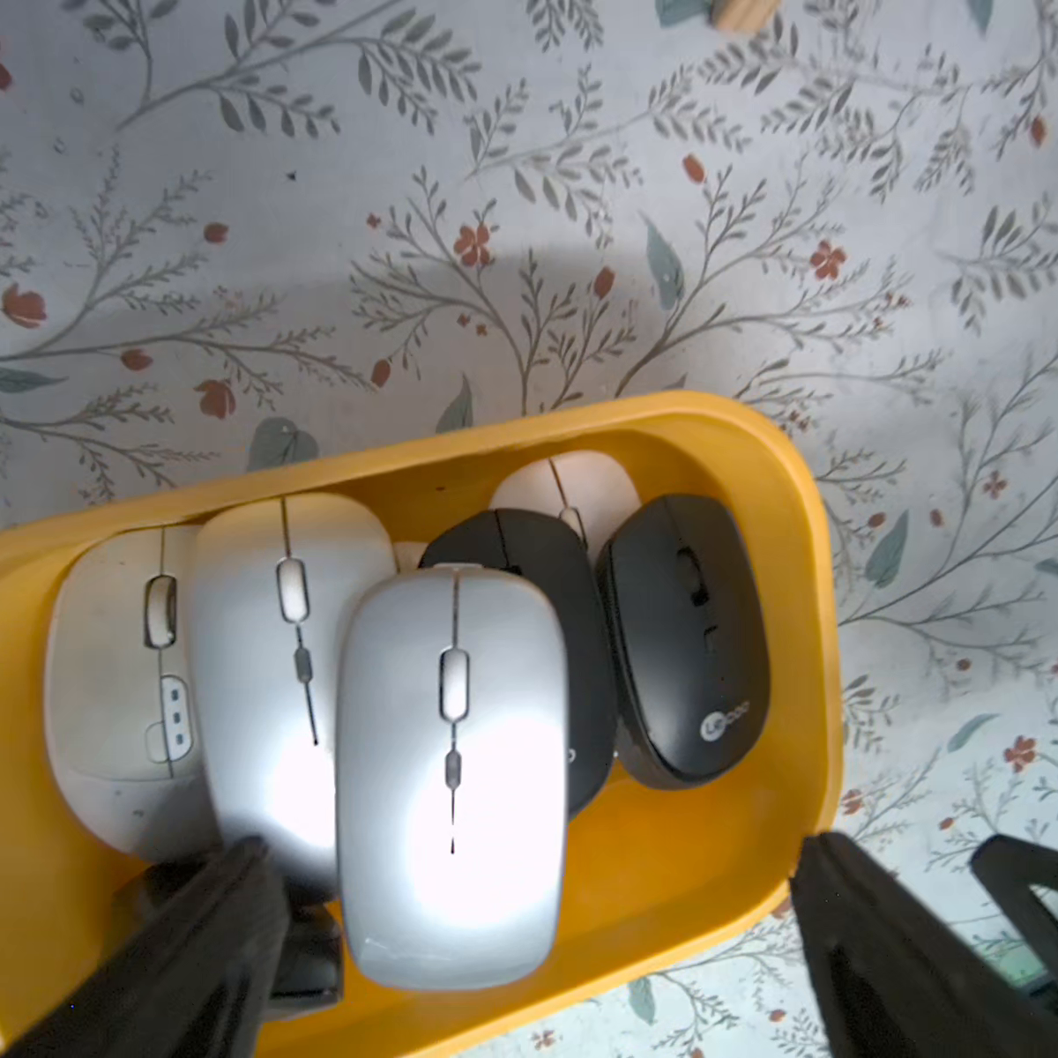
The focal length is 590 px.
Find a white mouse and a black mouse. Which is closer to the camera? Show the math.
White mouse: pixel (119, 703), depth ≈ 15.7 cm
Black mouse: pixel (684, 614), depth ≈ 17.8 cm
Comparison: 15.7 < 17.8
Closer to the camera: white mouse
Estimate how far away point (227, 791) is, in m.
0.148
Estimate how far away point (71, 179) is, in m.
0.171
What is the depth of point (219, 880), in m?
0.082
